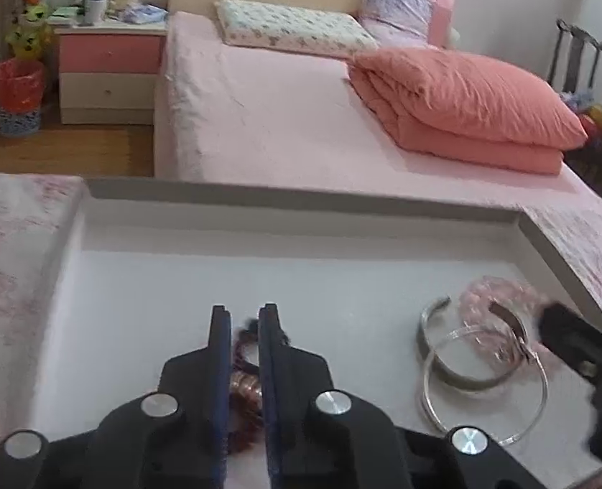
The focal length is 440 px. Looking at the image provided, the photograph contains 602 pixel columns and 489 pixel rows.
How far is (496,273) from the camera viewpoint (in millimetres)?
304

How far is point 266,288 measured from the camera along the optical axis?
24.2cm

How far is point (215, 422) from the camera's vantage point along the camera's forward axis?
0.250 ft

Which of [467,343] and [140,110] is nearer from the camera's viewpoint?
[467,343]

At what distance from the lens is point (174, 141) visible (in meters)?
1.030

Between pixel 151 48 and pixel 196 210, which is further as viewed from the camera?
pixel 151 48

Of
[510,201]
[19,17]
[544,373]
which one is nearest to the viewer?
[544,373]

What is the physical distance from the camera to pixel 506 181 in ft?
3.891

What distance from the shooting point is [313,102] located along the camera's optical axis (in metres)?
1.268

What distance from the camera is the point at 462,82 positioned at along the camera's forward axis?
110.9 centimetres

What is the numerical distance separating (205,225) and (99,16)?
1.704m

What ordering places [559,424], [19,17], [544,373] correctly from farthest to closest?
[19,17], [544,373], [559,424]

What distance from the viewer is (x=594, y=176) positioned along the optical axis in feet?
6.748

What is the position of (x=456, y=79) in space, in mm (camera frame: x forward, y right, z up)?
(1113, 443, 445)

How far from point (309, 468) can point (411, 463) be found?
0.018 metres

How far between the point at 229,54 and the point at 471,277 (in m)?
1.400

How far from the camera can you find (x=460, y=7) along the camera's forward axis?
86.02 inches

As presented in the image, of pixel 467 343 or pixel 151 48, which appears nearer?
pixel 467 343

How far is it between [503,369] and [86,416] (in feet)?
0.722

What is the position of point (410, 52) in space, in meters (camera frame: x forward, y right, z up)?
(1.249, 0.354, 0.585)

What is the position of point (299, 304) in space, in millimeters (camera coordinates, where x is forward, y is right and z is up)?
(239, 0, -33)

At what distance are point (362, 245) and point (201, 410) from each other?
21.9 centimetres

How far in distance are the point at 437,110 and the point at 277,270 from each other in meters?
0.960
